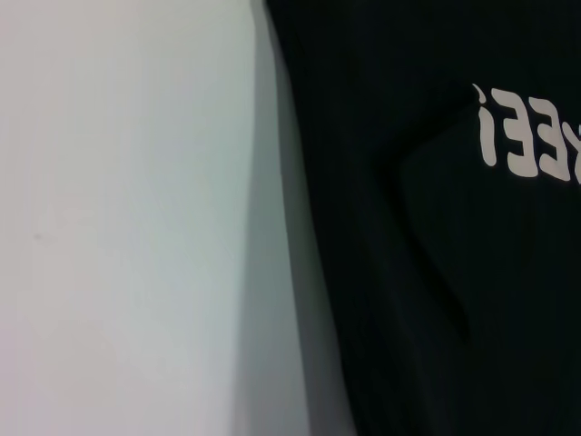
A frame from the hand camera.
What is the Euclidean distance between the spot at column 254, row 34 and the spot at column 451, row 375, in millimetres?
165 mm

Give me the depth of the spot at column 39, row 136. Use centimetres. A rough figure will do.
17 cm

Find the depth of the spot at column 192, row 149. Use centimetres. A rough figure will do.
20 cm

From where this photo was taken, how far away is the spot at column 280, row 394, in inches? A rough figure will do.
8 in

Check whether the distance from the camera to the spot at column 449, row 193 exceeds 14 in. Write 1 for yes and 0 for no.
0

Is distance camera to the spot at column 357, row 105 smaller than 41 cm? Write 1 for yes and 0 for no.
1

